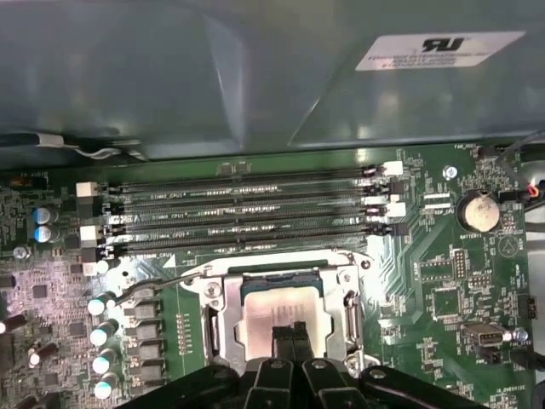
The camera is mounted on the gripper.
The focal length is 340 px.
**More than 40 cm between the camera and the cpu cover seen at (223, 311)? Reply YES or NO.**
NO

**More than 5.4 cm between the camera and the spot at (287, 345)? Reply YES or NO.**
YES

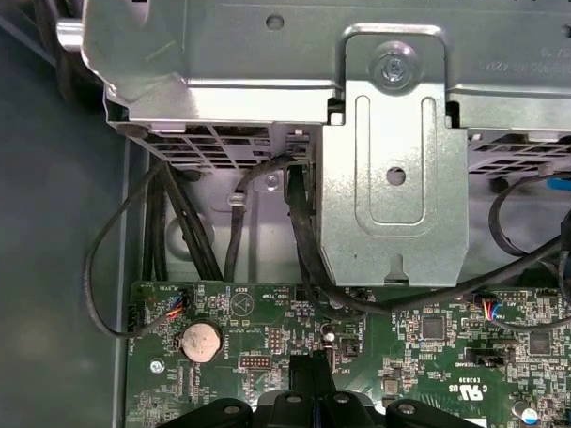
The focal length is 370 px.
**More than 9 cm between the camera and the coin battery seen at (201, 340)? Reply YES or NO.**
YES

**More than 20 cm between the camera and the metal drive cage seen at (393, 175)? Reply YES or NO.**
NO

